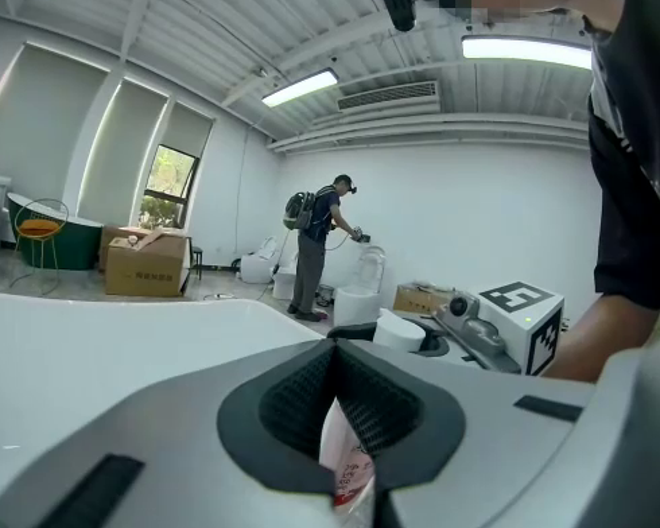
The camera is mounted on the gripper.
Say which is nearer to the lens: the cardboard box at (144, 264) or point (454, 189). the cardboard box at (144, 264)
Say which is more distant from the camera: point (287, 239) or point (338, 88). point (287, 239)
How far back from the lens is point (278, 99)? 2.16 m
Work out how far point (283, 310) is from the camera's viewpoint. 2.49 m
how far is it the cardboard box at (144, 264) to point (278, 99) 2.59 m
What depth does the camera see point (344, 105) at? 2.28 m
